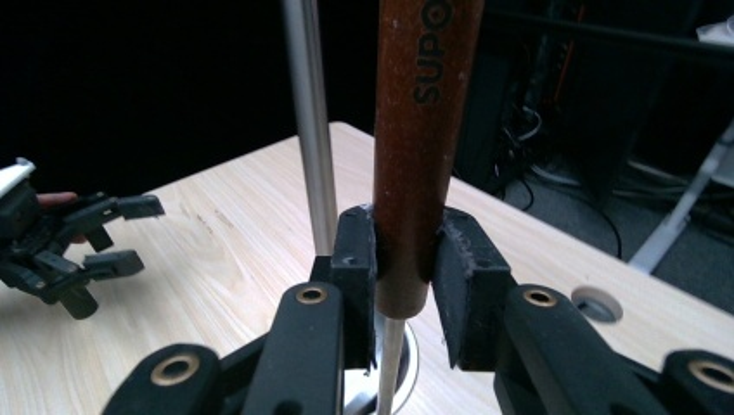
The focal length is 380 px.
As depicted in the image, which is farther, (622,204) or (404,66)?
(622,204)

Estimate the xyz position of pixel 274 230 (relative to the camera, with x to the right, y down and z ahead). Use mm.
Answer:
(-122, 32, 502)

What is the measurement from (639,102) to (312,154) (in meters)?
1.328

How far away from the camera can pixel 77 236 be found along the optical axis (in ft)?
1.167

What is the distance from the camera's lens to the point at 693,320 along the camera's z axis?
0.383 m

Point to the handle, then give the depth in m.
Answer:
(416, 156), 0.078 m

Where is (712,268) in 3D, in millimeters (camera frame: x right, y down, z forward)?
(1201, 215, 1298)

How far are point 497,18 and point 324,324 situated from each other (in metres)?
1.137

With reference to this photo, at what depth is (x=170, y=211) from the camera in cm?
53.7

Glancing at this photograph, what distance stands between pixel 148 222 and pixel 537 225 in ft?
1.743

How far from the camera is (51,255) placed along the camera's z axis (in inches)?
12.44

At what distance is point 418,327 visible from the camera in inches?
15.12

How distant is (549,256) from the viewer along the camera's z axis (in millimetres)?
457

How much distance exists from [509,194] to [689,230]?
2.205 ft

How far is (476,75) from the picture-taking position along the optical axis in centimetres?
134.9

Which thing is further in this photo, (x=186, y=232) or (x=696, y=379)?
(x=186, y=232)

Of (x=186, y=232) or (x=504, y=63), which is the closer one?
(x=186, y=232)

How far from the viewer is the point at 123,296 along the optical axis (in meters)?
0.421
